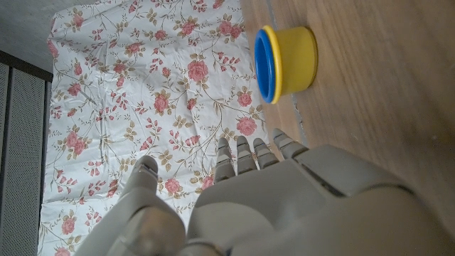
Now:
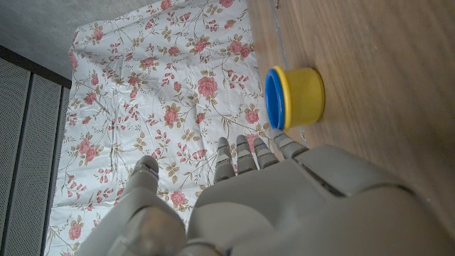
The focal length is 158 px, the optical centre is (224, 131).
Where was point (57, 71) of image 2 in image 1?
[38, 65]
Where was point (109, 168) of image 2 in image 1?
[99, 161]
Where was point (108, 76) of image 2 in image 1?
[92, 64]
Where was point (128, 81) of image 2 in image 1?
[113, 69]
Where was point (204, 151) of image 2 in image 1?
[197, 137]
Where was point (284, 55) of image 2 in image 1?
[275, 23]
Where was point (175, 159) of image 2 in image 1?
[168, 147]
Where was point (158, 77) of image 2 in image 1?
[146, 63]
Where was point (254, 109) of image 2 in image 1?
[246, 92]
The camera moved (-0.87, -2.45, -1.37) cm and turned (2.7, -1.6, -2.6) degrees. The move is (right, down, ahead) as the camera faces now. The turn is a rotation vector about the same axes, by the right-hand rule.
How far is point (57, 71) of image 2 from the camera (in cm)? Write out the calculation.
Same point in image 1: (38, 65)
Lens distortion: small, but non-square pixels can throw off triangulation
Depth by eye ≈ 129.9 cm
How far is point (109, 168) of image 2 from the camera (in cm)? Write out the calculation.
Same point in image 1: (99, 161)
Lens distortion: small
With the camera's turn undone = (99, 161) rotated by (-2.7, 1.6, 2.6) degrees = (104, 162)
Disparity in y = 162 − 168 = -6 px, too small to triangulate
Depth by eye ≈ 61.2 cm
